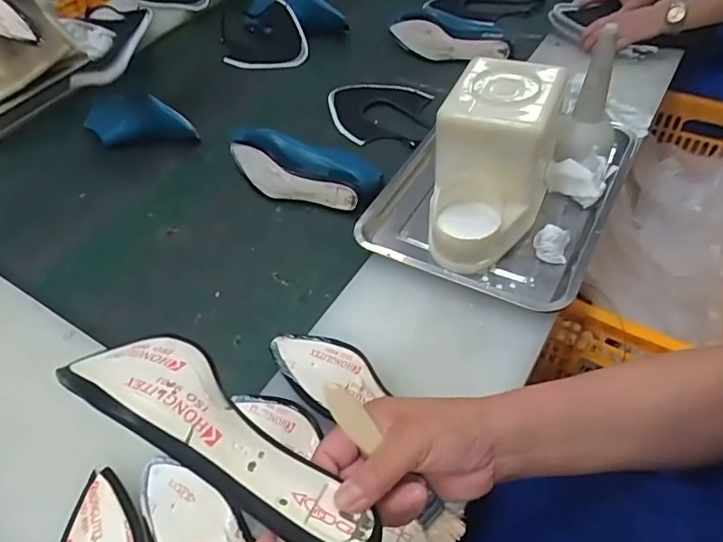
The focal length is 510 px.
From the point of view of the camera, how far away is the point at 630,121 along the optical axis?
0.81m

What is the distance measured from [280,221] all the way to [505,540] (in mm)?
558

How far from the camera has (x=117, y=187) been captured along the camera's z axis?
89.2 centimetres

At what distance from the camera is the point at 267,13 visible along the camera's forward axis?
4.079 ft

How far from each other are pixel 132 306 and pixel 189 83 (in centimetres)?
74.4

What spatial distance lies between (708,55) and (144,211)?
1.03 meters

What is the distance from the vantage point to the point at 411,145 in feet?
3.02

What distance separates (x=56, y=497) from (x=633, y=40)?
3.546 ft

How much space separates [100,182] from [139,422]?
759mm

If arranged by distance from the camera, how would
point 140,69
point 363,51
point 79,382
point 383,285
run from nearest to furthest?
point 79,382 → point 383,285 → point 363,51 → point 140,69

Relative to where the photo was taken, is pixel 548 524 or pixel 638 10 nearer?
pixel 548 524

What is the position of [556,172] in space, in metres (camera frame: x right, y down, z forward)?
(0.272, -0.137, 0.713)

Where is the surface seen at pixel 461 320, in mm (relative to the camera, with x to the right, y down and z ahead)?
(119, 59, 608)

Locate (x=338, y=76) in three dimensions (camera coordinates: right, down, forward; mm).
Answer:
(-54, -454, 1181)

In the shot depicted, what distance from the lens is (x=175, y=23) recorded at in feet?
4.19

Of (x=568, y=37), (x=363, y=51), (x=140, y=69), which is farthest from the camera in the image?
(x=140, y=69)

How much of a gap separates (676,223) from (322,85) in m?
0.81

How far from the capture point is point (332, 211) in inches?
32.60

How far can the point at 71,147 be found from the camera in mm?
1020

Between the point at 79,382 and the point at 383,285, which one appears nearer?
the point at 79,382

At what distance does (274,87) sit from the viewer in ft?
3.89

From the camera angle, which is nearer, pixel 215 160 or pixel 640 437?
pixel 640 437

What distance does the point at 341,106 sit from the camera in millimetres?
1001
